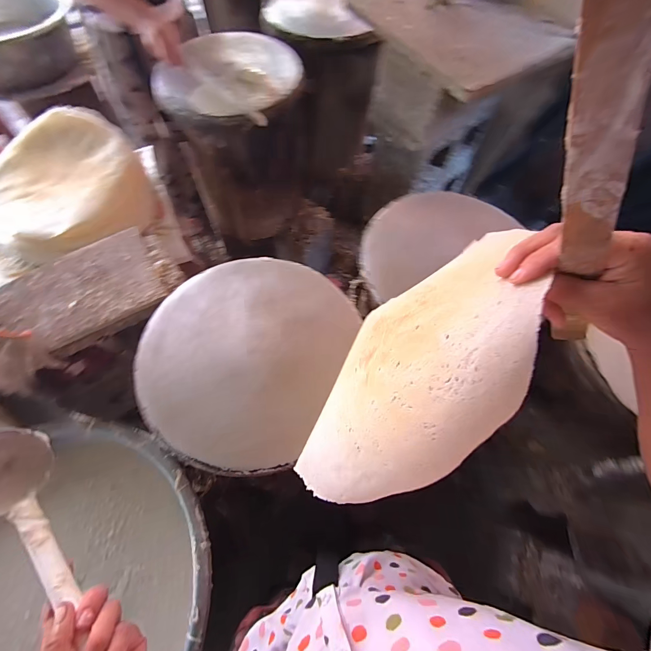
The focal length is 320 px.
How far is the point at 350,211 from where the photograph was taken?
4.774 ft

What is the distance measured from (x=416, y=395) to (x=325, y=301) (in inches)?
13.22

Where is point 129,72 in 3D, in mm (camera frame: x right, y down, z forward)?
(-680, -878, 1114)

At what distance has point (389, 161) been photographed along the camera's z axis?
1.019m

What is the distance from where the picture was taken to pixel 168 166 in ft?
4.526

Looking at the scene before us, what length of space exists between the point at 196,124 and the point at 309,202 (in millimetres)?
561

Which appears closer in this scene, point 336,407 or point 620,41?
point 620,41

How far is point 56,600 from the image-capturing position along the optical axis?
28.5cm

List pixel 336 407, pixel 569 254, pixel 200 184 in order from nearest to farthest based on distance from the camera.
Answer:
pixel 569 254 → pixel 336 407 → pixel 200 184

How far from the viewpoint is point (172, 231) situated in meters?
0.865

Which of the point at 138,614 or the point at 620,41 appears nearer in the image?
the point at 620,41

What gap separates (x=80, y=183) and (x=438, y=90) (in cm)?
89.2

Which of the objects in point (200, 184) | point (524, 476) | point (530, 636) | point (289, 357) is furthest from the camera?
point (200, 184)

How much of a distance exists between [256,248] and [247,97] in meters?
0.706

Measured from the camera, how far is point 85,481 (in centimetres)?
61.0

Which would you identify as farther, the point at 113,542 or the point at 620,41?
the point at 113,542

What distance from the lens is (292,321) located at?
57.0 cm

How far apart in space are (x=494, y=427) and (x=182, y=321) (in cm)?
49.6

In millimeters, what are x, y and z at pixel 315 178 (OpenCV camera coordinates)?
(-39, -596, 1304)

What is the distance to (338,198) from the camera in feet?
4.596

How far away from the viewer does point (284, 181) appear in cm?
102.6

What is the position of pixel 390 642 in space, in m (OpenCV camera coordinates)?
(0.059, 0.286, 0.290)

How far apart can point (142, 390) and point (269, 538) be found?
0.873 m
